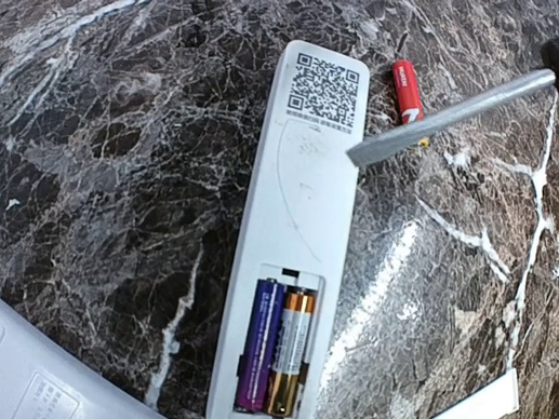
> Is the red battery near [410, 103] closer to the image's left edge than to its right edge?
no
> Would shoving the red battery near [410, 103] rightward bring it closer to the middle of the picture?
no
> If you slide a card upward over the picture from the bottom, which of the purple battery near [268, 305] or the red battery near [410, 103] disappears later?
the red battery
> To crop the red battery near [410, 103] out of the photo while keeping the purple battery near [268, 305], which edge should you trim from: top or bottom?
top
